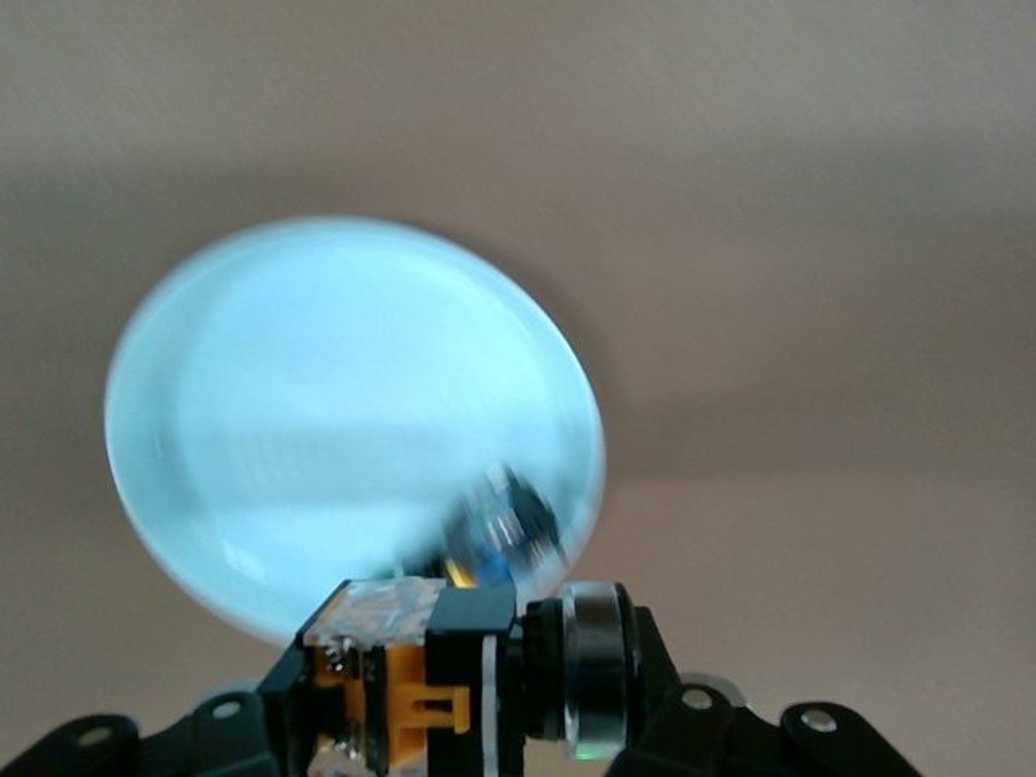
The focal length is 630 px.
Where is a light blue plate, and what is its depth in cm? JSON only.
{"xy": [326, 376], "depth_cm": 24.2}
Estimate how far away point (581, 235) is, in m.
0.231
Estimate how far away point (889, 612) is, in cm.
31.8
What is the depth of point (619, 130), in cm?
21.8
